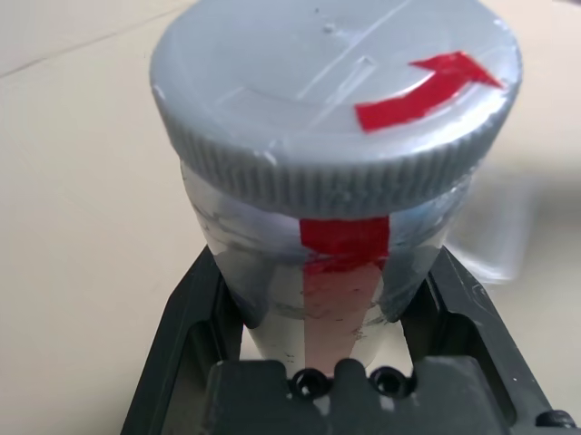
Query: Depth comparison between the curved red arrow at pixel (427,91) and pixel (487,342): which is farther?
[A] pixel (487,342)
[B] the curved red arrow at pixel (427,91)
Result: A
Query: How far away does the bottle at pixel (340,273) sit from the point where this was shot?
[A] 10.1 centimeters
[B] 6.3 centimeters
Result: B
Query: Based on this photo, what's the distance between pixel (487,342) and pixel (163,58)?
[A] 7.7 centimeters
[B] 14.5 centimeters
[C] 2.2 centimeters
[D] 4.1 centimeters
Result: A
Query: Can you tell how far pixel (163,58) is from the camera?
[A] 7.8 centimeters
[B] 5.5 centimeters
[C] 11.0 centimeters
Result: B
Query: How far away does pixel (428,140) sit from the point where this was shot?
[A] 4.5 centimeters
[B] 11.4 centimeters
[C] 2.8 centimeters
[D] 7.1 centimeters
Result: A
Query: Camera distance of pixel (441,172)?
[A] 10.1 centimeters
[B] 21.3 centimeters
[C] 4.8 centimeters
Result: C
